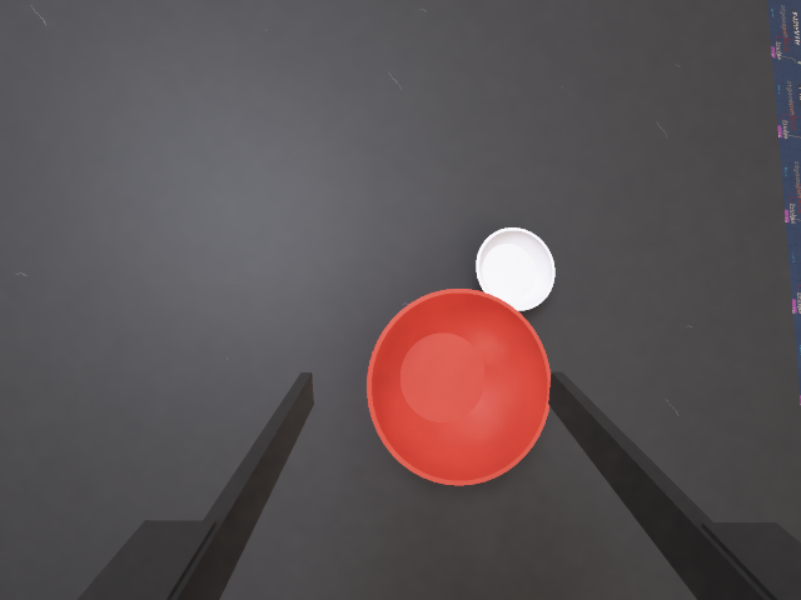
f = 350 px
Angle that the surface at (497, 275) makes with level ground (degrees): 0
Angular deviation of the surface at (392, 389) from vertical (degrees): 46
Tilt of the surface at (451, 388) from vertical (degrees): 90
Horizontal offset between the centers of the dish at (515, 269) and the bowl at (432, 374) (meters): 0.104
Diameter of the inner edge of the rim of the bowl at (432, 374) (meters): 0.122
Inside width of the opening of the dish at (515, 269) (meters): 0.064
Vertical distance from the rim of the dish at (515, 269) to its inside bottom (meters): 0.012
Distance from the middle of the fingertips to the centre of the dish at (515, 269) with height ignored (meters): 0.129
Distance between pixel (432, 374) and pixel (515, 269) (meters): 0.113
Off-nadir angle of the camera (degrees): 12
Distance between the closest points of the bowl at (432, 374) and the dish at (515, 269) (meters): 0.016
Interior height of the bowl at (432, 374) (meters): 0.045
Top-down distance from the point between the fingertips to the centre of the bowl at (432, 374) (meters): 0.046
